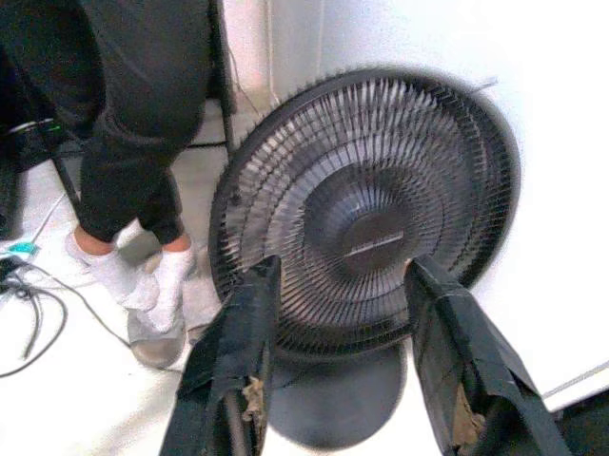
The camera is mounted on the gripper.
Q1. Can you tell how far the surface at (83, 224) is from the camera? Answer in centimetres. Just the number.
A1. 69.3

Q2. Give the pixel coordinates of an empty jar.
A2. not found

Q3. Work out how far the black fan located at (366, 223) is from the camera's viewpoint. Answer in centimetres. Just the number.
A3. 37.4

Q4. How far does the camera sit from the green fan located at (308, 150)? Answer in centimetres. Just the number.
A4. not in frame

